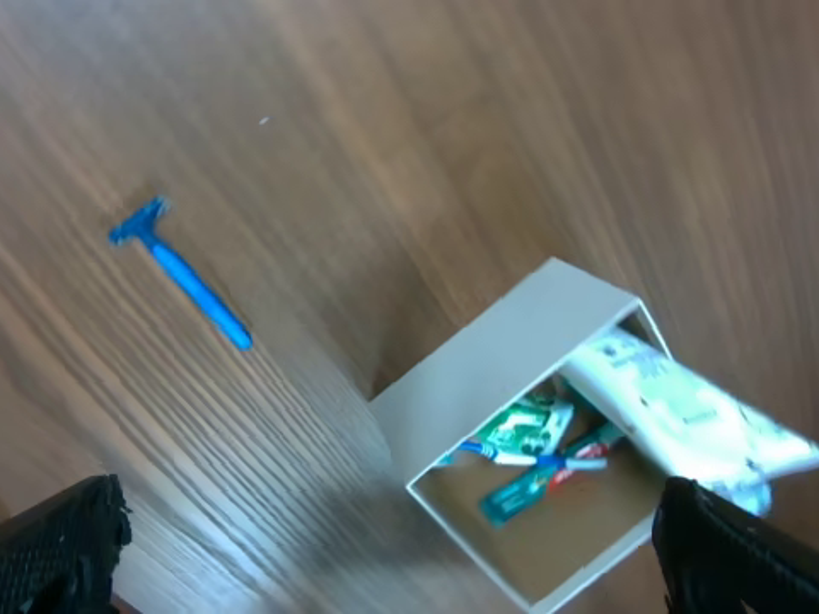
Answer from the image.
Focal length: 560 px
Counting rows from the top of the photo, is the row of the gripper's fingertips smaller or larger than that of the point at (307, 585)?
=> Smaller.
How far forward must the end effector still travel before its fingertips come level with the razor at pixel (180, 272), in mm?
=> 250mm.
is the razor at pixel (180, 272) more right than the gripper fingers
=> No.
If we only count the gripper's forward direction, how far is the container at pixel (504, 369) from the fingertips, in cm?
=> 23.9cm.
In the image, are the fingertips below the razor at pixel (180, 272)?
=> Yes.
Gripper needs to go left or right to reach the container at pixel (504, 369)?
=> Right.
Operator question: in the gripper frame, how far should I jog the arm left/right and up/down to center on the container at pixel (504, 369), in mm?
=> Right by 73mm and down by 124mm.
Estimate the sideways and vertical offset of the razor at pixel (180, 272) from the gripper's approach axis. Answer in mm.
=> Left by 134mm and down by 60mm.
